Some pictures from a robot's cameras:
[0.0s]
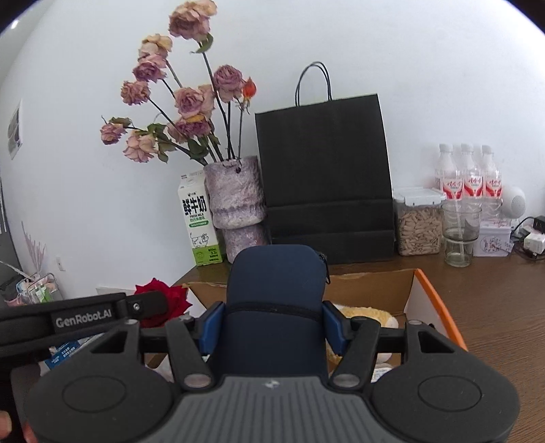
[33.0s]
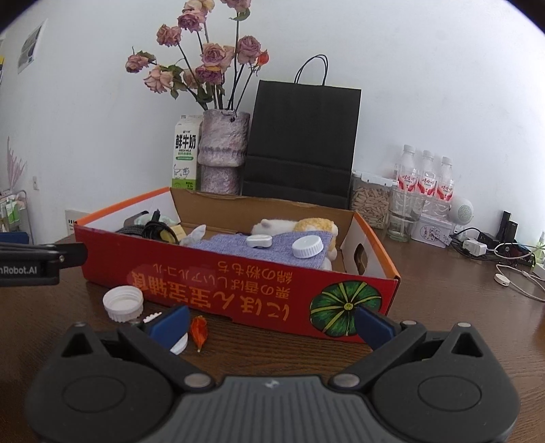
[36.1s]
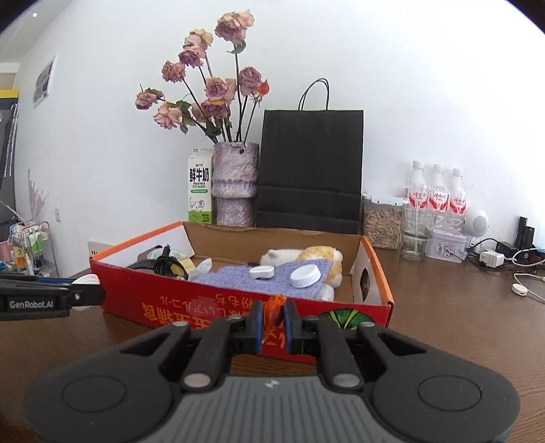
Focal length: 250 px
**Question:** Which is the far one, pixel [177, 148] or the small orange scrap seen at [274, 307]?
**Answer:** Pixel [177, 148].

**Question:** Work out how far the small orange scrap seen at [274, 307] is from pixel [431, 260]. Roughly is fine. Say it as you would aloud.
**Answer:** Five hundred nineteen millimetres.

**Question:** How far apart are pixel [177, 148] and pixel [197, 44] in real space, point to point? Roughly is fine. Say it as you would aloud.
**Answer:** Four hundred seven millimetres.

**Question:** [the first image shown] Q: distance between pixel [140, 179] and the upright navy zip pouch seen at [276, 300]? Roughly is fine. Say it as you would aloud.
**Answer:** Seven hundred eighty millimetres.

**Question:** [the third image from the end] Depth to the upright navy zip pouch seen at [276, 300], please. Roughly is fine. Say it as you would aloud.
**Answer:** One hundred twenty-six millimetres.

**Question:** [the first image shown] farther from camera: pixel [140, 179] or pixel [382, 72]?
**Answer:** Pixel [140, 179].

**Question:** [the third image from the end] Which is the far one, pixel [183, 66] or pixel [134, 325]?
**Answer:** Pixel [183, 66].

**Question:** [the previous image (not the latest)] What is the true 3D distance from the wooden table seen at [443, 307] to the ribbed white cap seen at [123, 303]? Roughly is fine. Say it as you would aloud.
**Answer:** Three hundred seventy-eight millimetres.

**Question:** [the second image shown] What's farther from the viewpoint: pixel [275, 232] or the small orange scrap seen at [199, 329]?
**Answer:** Pixel [275, 232].

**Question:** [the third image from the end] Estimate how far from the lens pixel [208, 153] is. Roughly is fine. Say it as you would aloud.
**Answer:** Five hundred nineteen millimetres.

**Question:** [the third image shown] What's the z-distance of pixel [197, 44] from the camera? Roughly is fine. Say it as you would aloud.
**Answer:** Four hundred thirty-five millimetres.

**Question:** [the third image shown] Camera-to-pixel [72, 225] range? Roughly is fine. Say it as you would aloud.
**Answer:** One thousand one hundred five millimetres.

